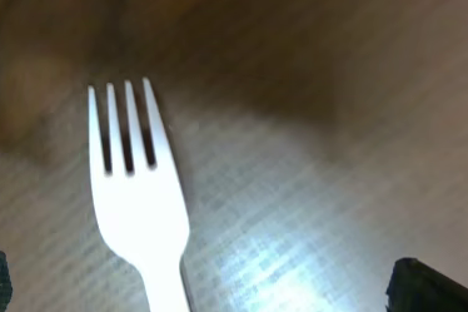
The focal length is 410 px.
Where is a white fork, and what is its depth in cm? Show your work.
Location: (139, 202)
Opposite edges: (101, 235), (187, 215)
Apparent size = √((187 - 101)² + (235 - 215)²) = 88 px
Physical size ≈ 2.6 cm
Distance from the camera = focal length · physical size / apparent size = 410 · 2.6 / 88 = 12.1 cm
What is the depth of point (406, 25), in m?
0.106
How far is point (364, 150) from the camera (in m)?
0.116
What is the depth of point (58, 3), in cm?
10.5
